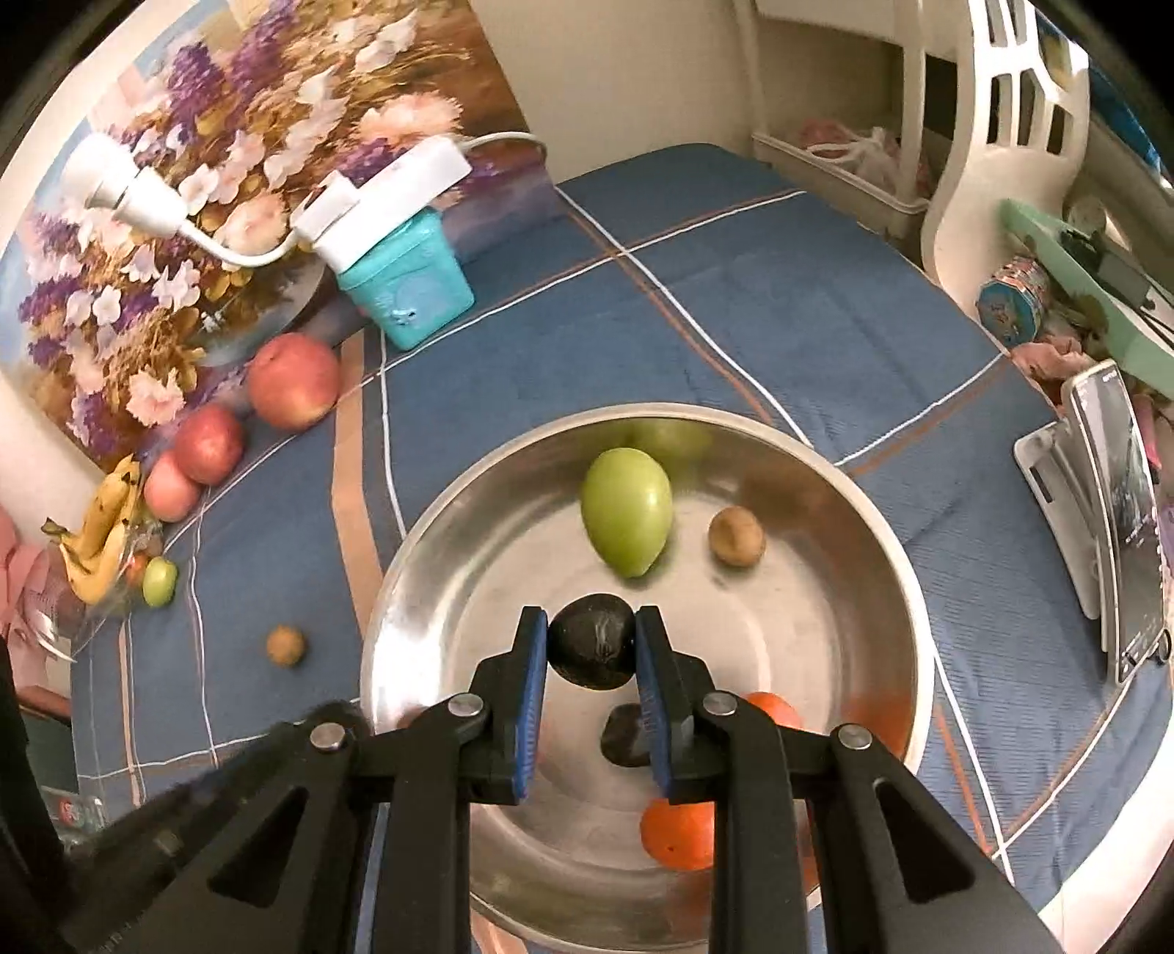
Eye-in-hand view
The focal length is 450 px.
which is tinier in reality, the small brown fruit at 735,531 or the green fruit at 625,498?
the small brown fruit
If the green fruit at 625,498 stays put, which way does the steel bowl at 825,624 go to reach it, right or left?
left
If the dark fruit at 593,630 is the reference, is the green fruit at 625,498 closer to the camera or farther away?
farther
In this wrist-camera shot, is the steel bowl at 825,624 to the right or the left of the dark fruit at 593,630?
right
